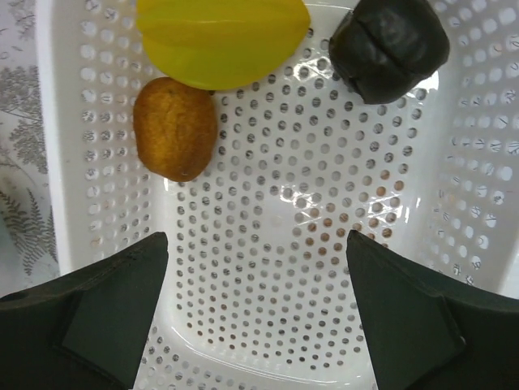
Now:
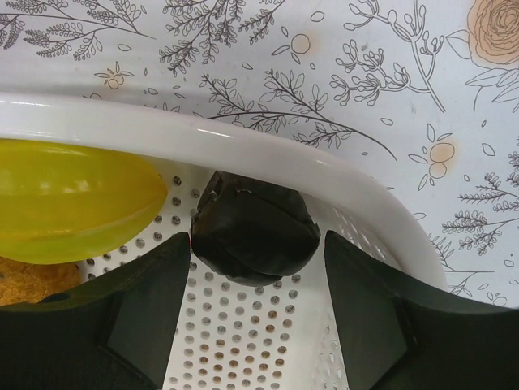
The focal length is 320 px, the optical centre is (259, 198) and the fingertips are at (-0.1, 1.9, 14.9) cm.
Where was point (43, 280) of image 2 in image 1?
[197, 104]
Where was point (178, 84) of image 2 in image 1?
out of view
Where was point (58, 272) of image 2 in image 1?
[207, 103]
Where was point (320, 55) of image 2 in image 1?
out of view
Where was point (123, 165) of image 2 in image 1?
out of view
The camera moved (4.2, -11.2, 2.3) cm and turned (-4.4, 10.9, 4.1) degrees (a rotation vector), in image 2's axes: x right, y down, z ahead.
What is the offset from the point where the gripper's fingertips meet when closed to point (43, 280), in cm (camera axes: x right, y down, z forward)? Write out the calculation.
Match in image 1: (197, 104)
Lens distortion: small
Without the rotation = (197, 104) rotated by (4.4, -10.9, -4.1) degrees = (120, 77)
Parallax in y = 77 - 280 = -203 px
Pixels from centre = 77 - 198 = -121 px
Depth = (focal length * move down - pixels from centre * move ahead) / parallax = (320 * (-11.2) - (-121) * 2.3) / (-203) = (-3584 - (-278.3)) / (-203) = -3305.7 / (-203) = 16.3 cm
Right of the camera ~ -11.2 cm
Down from the camera ~ 4.2 cm
From the fingertips = (right, down, depth) - fingertips = (-11.2, 4.2, 16.3) - (-0.1, 1.9, 14.9) = (-11.1, 2.3, 1.4) cm
Between the fingers? no
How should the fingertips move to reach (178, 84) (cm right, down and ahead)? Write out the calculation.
Match in image 1: out of view, so can't triangulate
Estimated depth ~ 16.0 cm
Right of the camera = (x - centre x) * depth / focal length = (178 - 259) * 16.0 / 320 = -4.0 cm
Down from the camera = (y - centre y) * depth / focal length = (84 - 198) * 16.0 / 320 = -5.7 cm
From the fingertips = (right, down, depth) - fingertips = (-4.0, -5.7, 16.0) - (-0.1, 1.9, 14.9) = (-3.9, -7.6, 1.1) cm
Between the fingers? no
